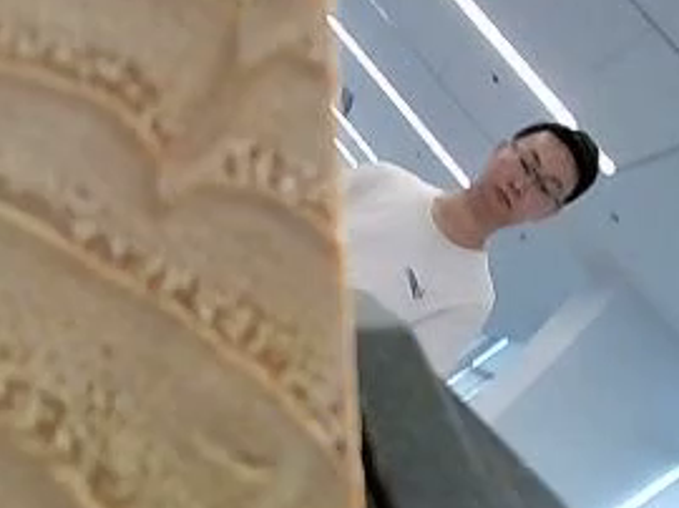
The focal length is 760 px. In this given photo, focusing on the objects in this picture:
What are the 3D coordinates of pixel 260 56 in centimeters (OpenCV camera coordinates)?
(-0.6, -1.6, 6.1)

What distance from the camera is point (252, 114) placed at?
60 millimetres

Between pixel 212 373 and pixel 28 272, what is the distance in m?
0.02

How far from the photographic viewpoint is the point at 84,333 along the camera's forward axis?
0.188ft

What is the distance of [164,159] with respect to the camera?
0.194ft

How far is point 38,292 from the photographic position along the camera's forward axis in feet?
0.19

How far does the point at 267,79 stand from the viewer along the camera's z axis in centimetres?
6.1

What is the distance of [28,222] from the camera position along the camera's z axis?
58 mm

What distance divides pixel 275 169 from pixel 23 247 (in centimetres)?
2.1

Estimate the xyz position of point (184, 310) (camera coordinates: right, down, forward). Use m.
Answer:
(-0.012, 0.004, 0.059)

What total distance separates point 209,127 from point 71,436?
0.03m

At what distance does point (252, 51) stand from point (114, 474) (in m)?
0.04

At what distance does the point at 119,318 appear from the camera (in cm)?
5.8

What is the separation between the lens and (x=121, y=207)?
0.06m

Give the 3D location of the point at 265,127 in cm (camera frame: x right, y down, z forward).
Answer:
(-0.6, -1.0, 6.0)

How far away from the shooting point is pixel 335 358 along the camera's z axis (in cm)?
6.0
